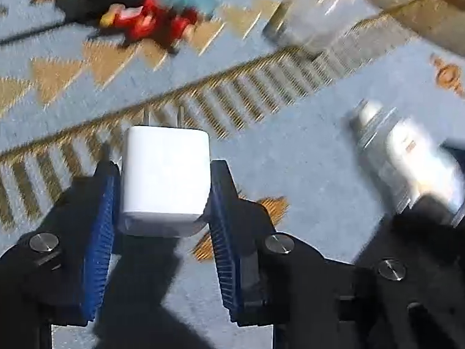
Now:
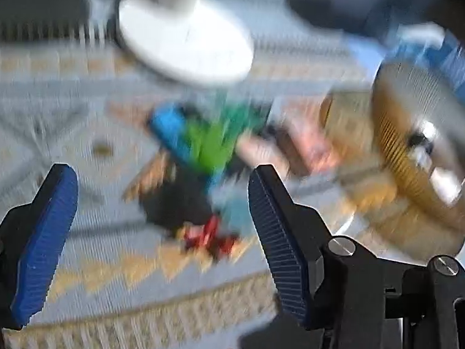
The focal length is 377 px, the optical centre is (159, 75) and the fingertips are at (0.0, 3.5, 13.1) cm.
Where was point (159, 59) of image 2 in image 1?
out of view
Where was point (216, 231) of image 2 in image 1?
[159, 6]
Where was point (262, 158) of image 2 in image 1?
out of view
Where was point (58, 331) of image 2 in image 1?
out of view
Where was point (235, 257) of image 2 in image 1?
[201, 46]
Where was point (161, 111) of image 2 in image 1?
out of view
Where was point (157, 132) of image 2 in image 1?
out of view
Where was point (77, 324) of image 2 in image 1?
out of view
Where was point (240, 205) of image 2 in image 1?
out of view
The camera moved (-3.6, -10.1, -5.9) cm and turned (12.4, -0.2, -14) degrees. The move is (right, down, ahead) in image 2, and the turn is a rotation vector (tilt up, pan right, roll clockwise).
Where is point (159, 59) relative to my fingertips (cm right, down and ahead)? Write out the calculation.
In image 1: out of view, so can't triangulate
Depth by eye ≈ 35.8 cm
Right of the camera = (x − centre x) × depth ÷ focal length = (159 − 159) × 35.8 ÷ 377 = 0.0 cm
Down from the camera = (y − centre y) × depth ÷ focal length = (59 − 75) × 35.8 ÷ 377 = -1.5 cm
Offset = (right, down, depth) − fingertips = (0.0, -1.5, 35.8) − (0.0, 3.5, 13.1) = (0.0, -5.0, 22.7) cm
Would closing now pinch that exact spot? no
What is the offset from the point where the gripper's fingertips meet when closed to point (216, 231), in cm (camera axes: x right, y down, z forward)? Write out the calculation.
In image 1: (159, 6)
Lens distortion: too large to triangulate
Depth by eye ≈ 24.2 cm
Right of the camera ≈ 3.9 cm
Down from the camera ≈ 10.7 cm
Offset = (right, down, depth) − fingertips = (3.9, 10.7, 24.2) − (0.0, 3.5, 13.1) = (3.9, 7.2, 11.1) cm
Would closing now pinch that exact spot? no
